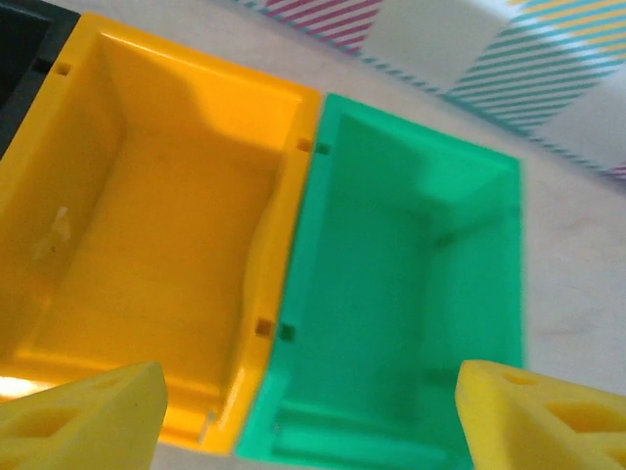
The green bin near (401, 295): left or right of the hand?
right

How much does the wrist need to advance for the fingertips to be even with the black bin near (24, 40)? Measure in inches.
6

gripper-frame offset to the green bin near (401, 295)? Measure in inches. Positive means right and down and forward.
2, 3, 6

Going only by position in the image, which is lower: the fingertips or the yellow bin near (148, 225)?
The fingertips

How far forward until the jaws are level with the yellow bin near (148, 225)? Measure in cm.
14

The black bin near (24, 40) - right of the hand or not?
No

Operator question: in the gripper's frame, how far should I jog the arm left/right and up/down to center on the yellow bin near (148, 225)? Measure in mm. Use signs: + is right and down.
-97, 24

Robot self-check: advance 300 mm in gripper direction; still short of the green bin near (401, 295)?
No

